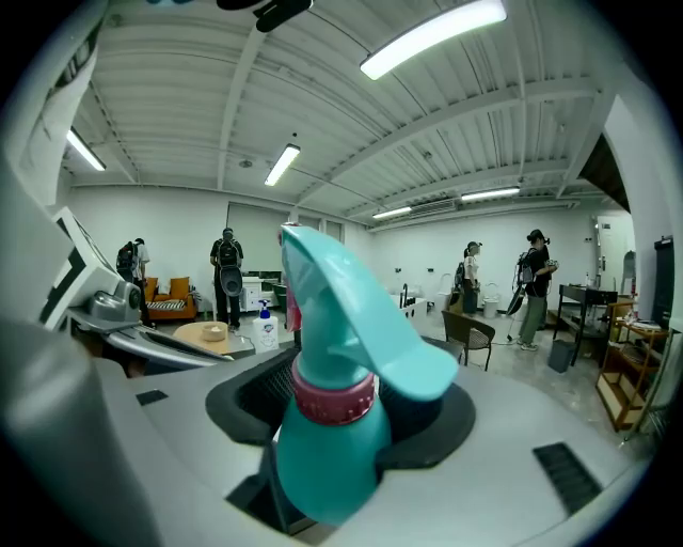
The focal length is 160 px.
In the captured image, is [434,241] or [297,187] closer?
[297,187]

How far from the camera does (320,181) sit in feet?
9.199

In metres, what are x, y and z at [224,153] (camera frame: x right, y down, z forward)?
(-1.657, -1.682, 1.701)

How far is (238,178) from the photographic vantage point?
2724 mm

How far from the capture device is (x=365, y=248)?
213.90 inches

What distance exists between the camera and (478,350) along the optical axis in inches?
61.46

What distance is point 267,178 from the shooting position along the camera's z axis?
2.367 meters

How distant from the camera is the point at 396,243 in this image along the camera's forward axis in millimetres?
4971

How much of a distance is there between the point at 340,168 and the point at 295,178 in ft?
3.416

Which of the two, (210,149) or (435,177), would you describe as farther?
(435,177)

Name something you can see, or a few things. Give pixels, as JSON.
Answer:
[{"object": "bottle", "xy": [327, 427]}]

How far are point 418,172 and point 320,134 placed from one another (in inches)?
76.90

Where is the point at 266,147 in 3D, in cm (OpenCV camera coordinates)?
(-114.4, -189.7, 200.3)

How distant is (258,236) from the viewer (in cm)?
364.4

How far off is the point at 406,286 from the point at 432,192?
2433mm

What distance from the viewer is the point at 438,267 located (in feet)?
13.108

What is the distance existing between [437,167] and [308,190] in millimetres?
2705
